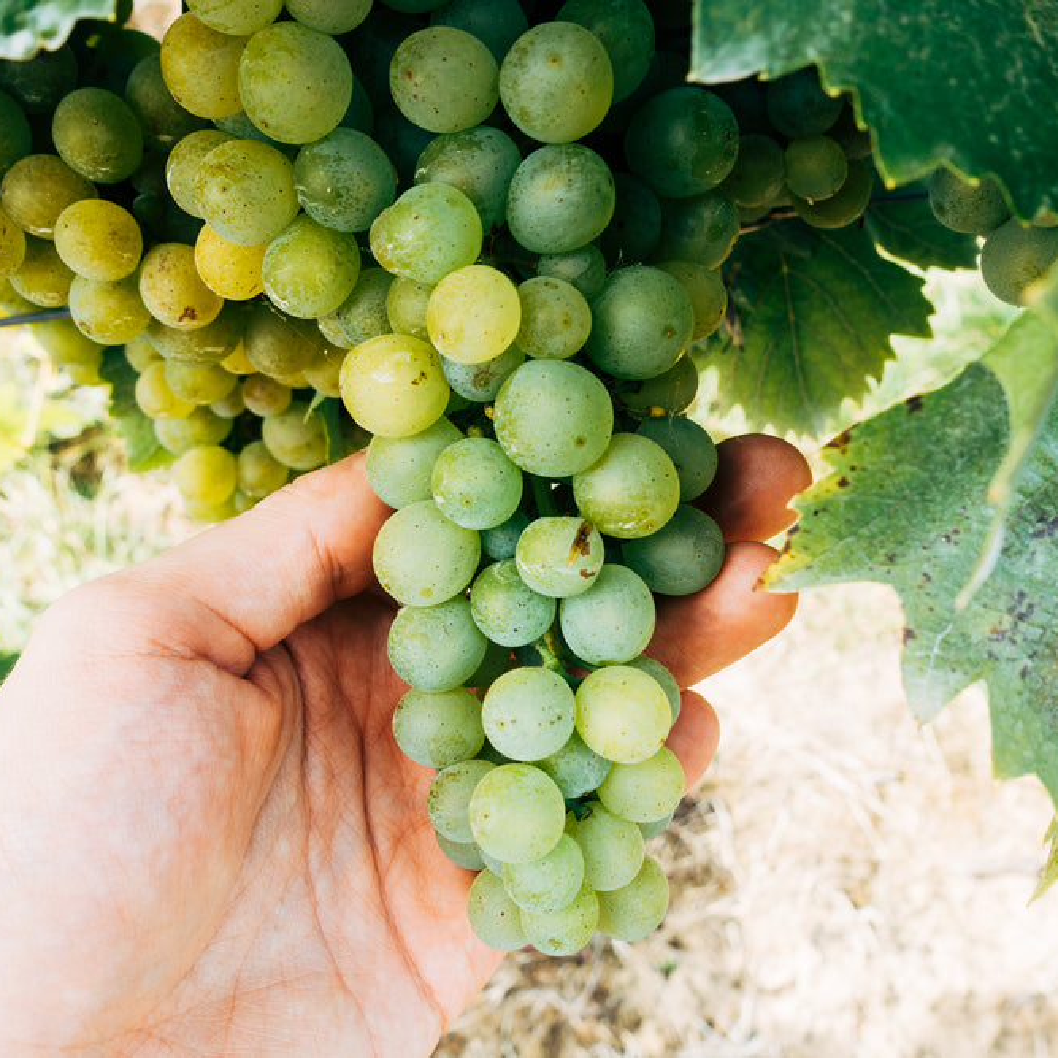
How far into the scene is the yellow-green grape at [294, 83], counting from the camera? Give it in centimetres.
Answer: It's roughly 17.2 centimetres from the lens.
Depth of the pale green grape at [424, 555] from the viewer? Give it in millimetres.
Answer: It's 188 millimetres away.
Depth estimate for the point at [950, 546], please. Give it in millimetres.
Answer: 177 millimetres from the camera.
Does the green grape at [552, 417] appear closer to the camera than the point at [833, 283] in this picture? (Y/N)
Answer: Y
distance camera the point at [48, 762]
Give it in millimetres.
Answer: About 233 millimetres.
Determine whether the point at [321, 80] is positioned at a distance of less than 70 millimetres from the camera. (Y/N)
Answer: N
